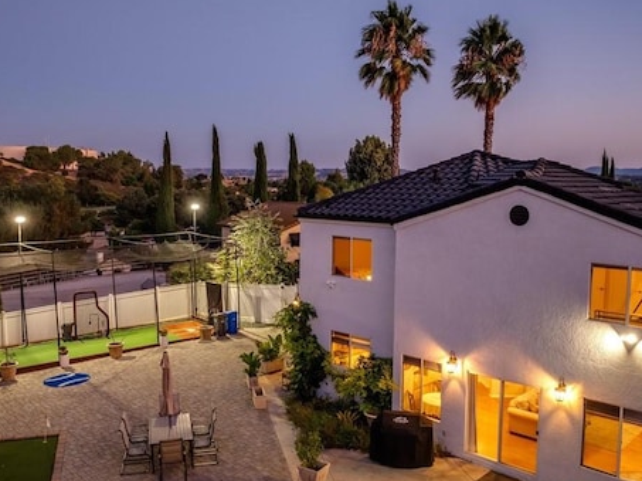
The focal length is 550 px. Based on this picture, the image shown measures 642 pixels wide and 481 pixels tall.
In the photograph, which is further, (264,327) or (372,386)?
(264,327)

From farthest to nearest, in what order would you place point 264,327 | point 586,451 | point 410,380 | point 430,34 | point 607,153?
point 607,153, point 430,34, point 264,327, point 410,380, point 586,451

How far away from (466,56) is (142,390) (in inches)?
1018

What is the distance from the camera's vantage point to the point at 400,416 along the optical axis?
13.5 metres

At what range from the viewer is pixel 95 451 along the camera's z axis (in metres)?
13.5

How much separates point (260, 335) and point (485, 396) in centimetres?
1288

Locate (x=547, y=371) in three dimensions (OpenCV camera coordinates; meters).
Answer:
(4.88, 2.81, 12.24)

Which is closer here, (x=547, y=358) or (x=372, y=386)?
(x=547, y=358)

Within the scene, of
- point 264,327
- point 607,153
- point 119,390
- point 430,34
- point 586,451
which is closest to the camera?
point 586,451

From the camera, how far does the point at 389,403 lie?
595 inches

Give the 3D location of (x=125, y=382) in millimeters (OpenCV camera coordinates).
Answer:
(-6651, 4813, 18444)

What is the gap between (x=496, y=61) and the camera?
32.1 metres

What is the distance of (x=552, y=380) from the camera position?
12179 mm

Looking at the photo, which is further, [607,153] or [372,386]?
[607,153]

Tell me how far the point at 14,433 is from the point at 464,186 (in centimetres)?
1382

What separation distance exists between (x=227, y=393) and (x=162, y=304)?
1040cm

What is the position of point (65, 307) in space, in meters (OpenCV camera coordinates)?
(-11.08, 2.89, 23.41)

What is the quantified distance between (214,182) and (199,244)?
29.0 meters

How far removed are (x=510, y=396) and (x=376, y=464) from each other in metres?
3.55

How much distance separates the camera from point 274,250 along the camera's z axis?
92.1ft

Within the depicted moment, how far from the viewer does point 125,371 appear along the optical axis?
19.6 m

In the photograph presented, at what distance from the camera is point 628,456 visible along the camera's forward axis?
1177 centimetres

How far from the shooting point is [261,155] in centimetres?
5981
